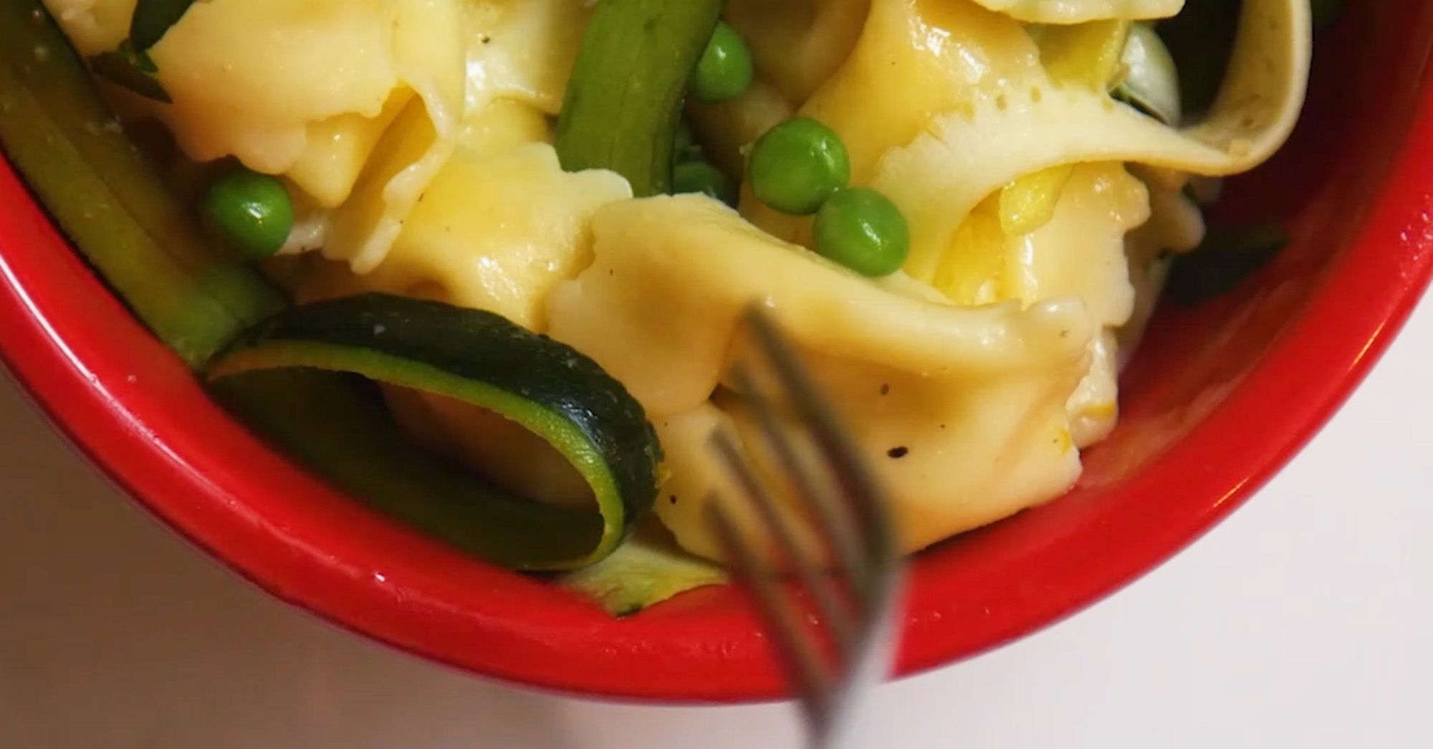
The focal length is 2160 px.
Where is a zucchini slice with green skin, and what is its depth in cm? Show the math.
Pixel: (476, 380)
Opposite edges: (248, 333), (652, 497)
Size in the image = sqrt((652 - 248)^2 + (497 - 333)^2) = 436 px
True size ≈ 3.5 cm
Depth = focal length * true size / size in the image = 2160 * 3.5 / 436 = 17.3 cm
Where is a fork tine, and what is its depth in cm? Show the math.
Pixel: (827, 436)
Opposite edges: (755, 307), (890, 551)
Size in the image = sqrt((890 - 755)^2 + (551 - 307)^2) = 279 px
True size ≈ 1.9 cm
Depth = focal length * true size / size in the image = 2160 * 1.9 / 279 = 14.7 cm
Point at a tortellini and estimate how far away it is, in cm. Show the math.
Pixel: (858, 347)
Opposite edges: (557, 287), (1073, 446)
Size in the image = sqrt((1073 - 557)^2 + (446 - 287)^2) = 540 px
True size ≈ 4.6 cm
Depth = focal length * true size / size in the image = 2160 * 4.6 / 540 = 18.4 cm
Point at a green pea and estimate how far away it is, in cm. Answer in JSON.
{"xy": [798, 165], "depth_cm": 18.7}
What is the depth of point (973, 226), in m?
0.194
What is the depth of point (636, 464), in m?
0.175
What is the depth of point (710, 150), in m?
0.206
